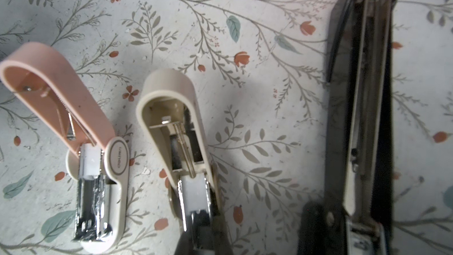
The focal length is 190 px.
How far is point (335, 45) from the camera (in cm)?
12.6
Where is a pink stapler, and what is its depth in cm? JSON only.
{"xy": [36, 71], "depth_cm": 7.7}
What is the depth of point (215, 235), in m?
0.09
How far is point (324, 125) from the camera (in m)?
0.13
